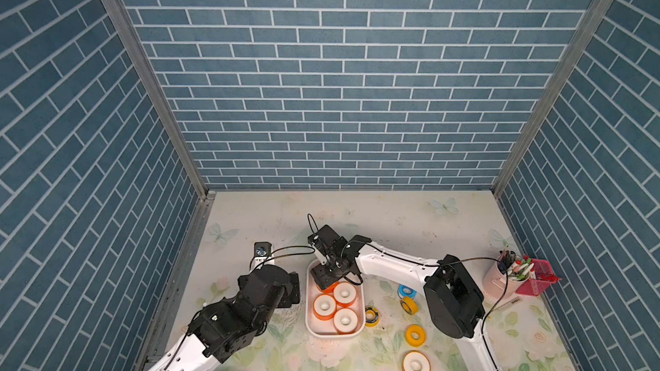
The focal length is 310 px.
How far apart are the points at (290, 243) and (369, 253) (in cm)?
47.3
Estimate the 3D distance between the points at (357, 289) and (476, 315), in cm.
41.3
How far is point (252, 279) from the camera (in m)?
0.527
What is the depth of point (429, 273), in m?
0.562
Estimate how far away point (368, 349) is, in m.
0.852
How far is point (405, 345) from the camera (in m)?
0.861
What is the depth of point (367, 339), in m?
0.869
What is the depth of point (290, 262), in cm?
102.8
